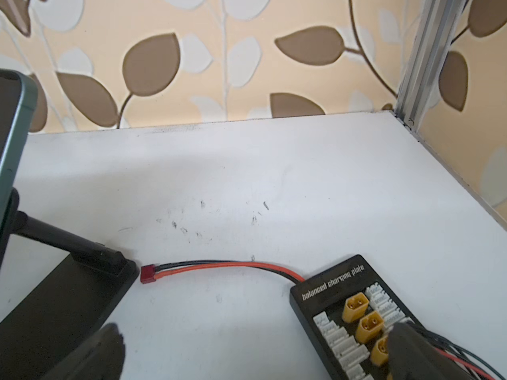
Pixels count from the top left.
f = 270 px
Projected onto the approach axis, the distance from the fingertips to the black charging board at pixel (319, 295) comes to 8.1 cm.
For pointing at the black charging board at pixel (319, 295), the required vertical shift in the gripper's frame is down.
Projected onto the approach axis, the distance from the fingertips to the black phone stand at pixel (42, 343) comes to 6.1 cm.
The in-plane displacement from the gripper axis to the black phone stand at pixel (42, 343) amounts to 15.1 cm to the left and 9.2 cm down.
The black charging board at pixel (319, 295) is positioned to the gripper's right.
